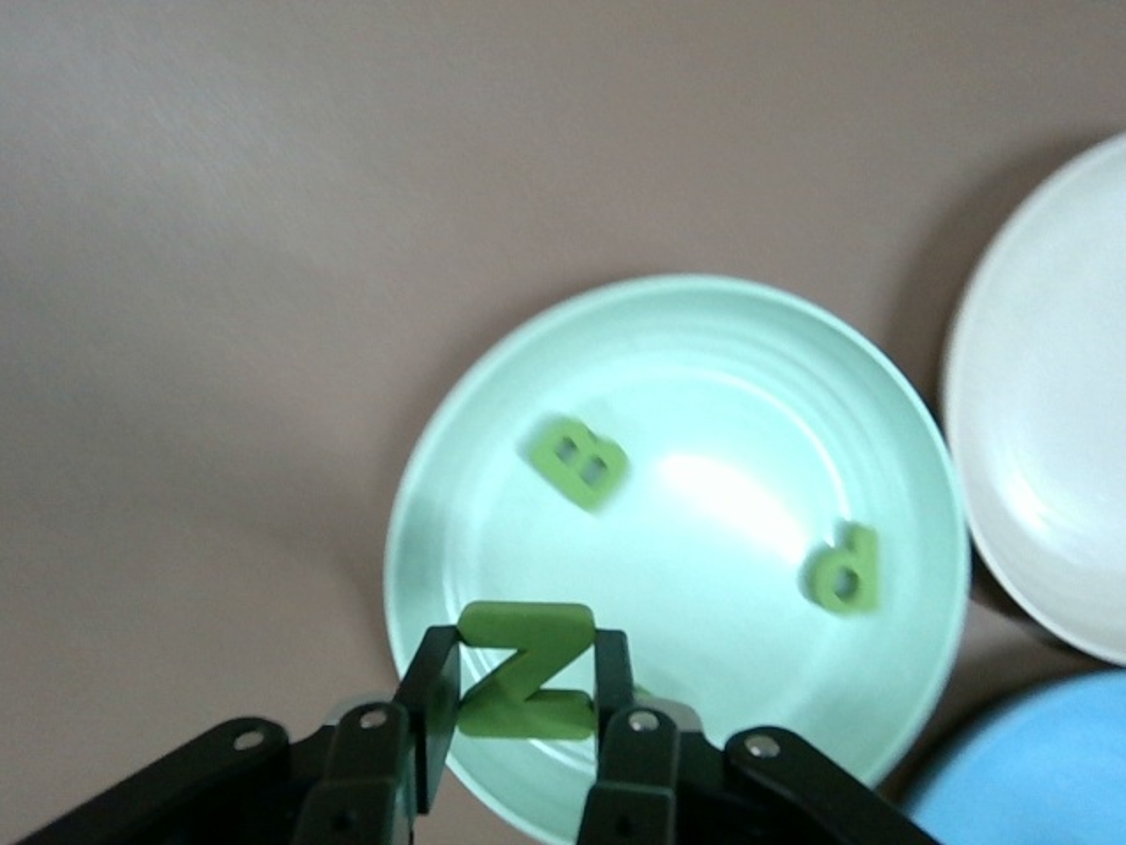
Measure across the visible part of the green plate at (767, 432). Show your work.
True size ≈ 19.3 cm
Edges: (421, 440), (968, 570)
Size in pixels = √((968 − 421)² + (570 − 440)²) = 562 px
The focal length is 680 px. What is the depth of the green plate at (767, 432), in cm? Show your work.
Depth = focal length × true size / size in pixels = 680 × 19.3 / 562 = 23.4 cm
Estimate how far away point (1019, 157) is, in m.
0.261
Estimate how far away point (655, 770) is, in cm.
10.1
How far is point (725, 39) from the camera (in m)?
0.244
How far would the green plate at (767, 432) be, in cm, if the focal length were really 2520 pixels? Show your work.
Depth = focal length × true size / size in pixels = 2520 × 19.3 / 562 = 86.5 cm
